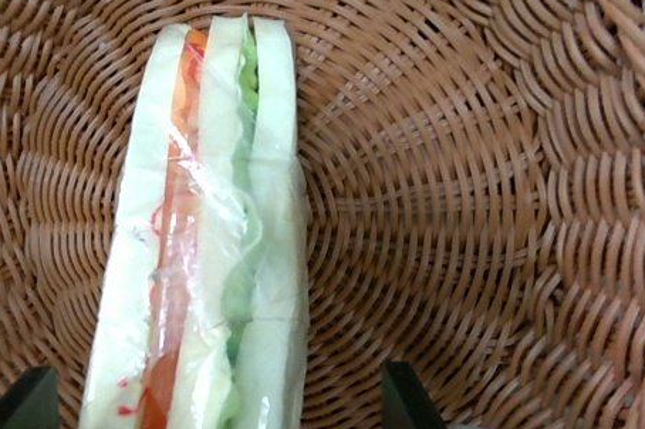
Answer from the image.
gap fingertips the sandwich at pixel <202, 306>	3.6 centimetres.
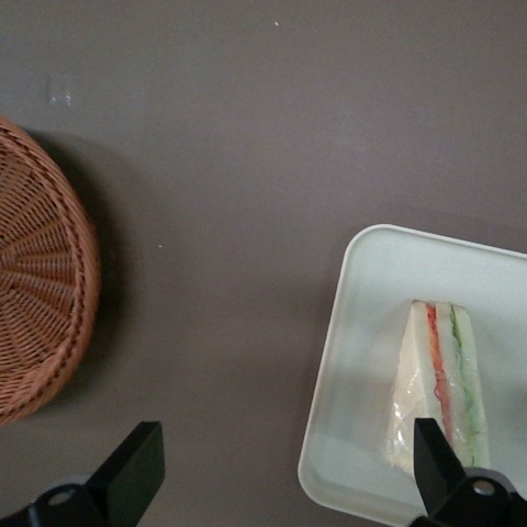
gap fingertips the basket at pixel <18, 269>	37.7 centimetres.
